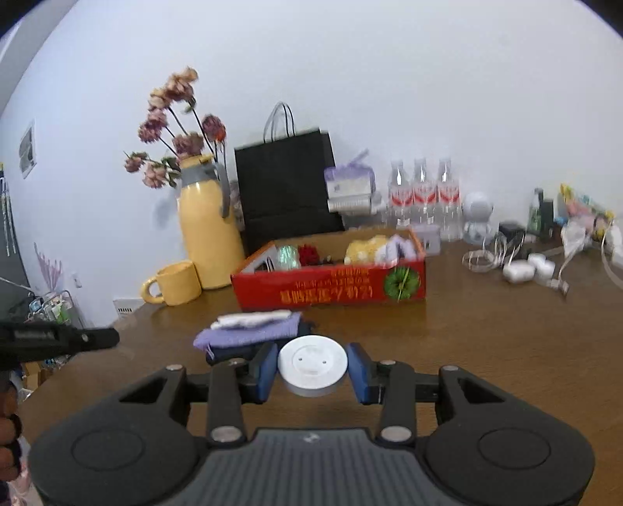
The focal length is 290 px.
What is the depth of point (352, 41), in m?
0.588
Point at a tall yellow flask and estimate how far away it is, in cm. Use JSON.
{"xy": [210, 234], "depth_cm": 62.1}
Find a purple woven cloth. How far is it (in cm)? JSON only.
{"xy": [210, 338], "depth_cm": 35.8}
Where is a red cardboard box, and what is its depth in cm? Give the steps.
Position in the image: (260, 289)
Edges: (233, 273), (424, 263)
Size in pixels = √((424 - 233)² + (273 - 263)²) = 191 px
True size ≈ 31.5 cm
Distance from the camera = focal length × true size / size in pixels = 290 × 31.5 / 191 = 47.8 cm
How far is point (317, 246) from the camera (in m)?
0.670
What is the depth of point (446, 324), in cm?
36.6
